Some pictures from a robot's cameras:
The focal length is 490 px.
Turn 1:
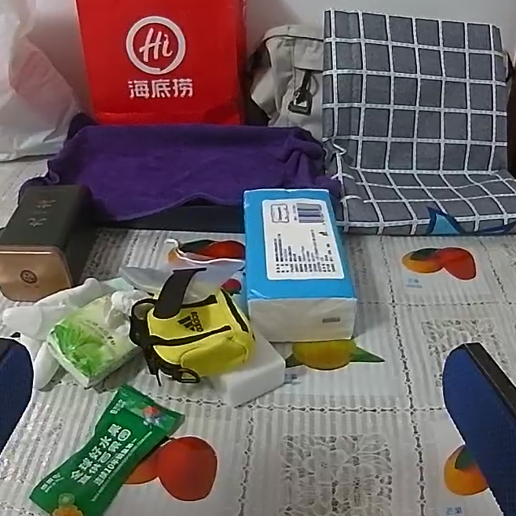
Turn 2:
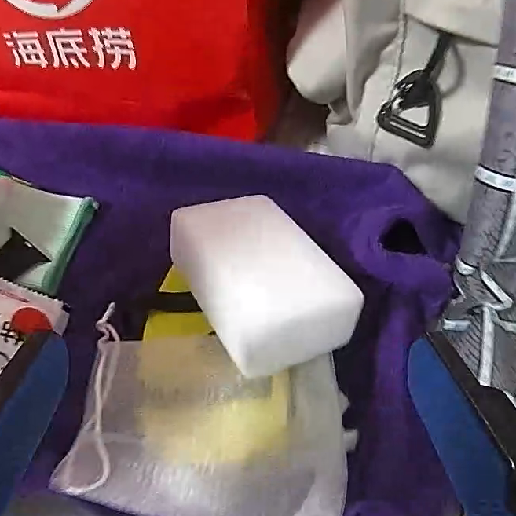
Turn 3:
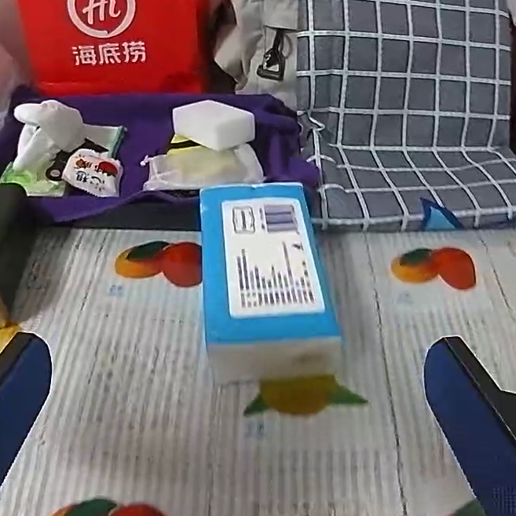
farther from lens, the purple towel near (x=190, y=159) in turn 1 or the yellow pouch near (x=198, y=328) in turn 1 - the purple towel
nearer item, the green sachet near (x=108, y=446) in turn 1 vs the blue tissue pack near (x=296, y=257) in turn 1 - the green sachet
